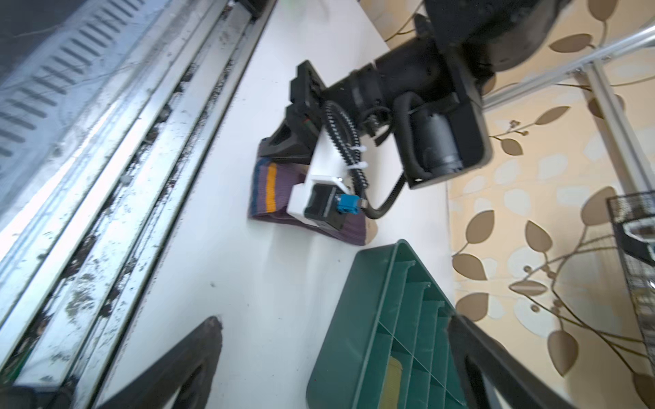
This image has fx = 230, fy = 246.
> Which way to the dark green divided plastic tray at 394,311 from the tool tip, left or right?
Right, no doubt.
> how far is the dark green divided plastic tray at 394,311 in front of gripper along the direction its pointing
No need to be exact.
Estimated 7 inches.
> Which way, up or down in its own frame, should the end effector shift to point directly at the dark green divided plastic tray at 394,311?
Shift down.
